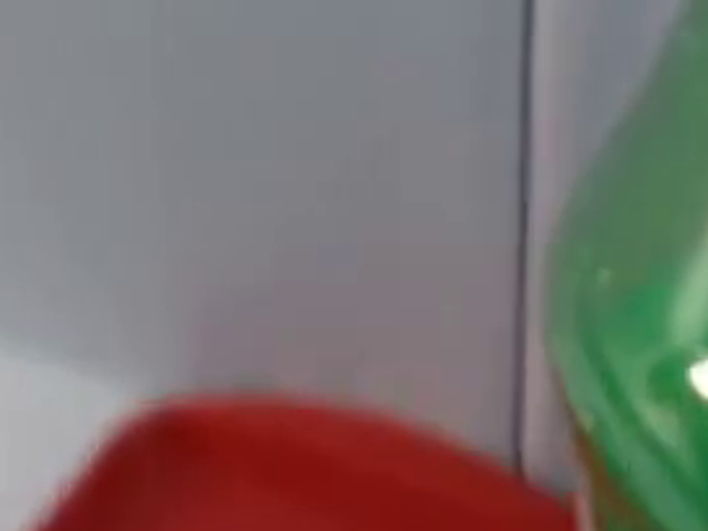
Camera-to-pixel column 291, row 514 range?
627 mm.
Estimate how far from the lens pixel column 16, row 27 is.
549 mm.
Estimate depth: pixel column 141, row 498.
632 mm.
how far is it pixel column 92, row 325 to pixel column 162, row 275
59 mm.
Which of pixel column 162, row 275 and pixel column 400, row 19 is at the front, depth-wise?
Pixel column 400, row 19.
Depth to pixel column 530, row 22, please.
457 mm.
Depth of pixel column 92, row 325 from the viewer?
654 mm.
